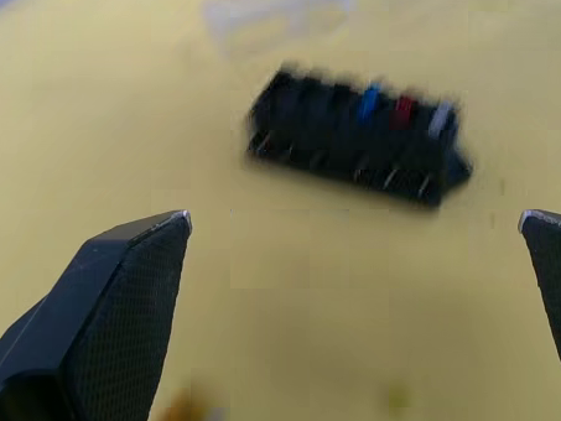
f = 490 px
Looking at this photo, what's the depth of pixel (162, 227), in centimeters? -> Approx. 8.9 centimeters.
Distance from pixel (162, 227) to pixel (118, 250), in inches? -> Approx. 0.6 inches.
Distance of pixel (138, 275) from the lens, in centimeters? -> Approx. 7.6 centimeters.
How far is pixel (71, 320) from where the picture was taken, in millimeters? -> Approx. 63 millimeters.
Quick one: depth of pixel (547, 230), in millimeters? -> Approx. 86 millimeters.
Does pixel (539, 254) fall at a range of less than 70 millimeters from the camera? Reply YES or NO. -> NO.
